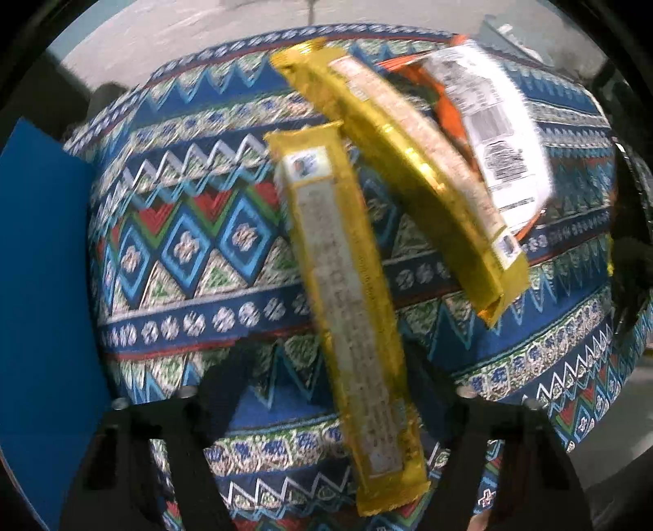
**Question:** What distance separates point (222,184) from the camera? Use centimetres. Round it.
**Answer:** 12

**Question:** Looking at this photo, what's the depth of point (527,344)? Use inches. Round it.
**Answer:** 5

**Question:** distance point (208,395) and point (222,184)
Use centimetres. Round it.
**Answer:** 10

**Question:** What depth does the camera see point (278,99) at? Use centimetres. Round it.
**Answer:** 13

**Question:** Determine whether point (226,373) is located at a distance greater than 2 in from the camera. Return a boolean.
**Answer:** True

